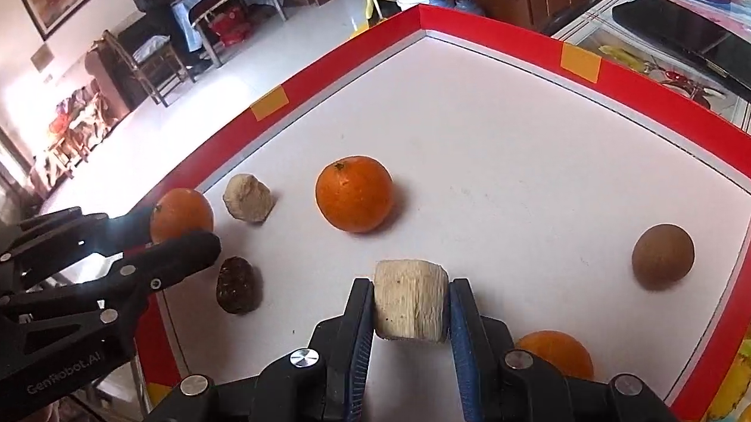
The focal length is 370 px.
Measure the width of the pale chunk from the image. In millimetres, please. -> 23 millimetres.
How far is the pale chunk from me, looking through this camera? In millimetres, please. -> 108 millimetres.
